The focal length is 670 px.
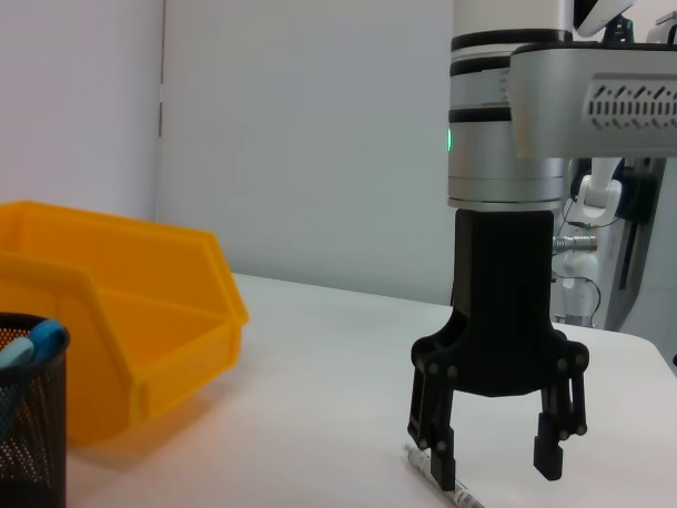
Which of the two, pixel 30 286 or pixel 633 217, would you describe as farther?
pixel 633 217

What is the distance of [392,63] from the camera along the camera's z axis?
795mm

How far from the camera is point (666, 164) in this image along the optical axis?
5.991 feet

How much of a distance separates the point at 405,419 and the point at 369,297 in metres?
0.31

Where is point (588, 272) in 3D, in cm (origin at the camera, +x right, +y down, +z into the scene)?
(64.7, 4.7, 176.9)

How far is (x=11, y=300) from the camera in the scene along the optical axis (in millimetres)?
415

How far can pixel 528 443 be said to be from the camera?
49.1 cm

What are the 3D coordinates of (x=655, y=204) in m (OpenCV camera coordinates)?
(0.857, -0.134, 1.858)

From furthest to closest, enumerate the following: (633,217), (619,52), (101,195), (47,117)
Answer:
(633,217)
(101,195)
(47,117)
(619,52)

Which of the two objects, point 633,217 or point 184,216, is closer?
point 184,216

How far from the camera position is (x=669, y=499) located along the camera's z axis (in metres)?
0.44

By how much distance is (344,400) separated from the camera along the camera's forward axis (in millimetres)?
529

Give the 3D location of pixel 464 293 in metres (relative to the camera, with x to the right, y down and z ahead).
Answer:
(0.058, 0.018, 0.310)

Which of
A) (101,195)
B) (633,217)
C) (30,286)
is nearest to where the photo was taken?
(30,286)

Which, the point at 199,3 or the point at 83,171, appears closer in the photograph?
the point at 83,171

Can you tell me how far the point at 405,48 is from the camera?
78.8cm

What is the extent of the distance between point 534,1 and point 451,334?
0.497 ft

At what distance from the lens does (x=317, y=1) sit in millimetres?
798

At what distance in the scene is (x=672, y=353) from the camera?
1.93 metres

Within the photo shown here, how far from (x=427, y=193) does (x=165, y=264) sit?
1.287ft

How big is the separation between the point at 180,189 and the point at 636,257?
145.9 centimetres

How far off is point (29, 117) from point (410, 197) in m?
0.43

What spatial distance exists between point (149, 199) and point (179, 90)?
0.15m
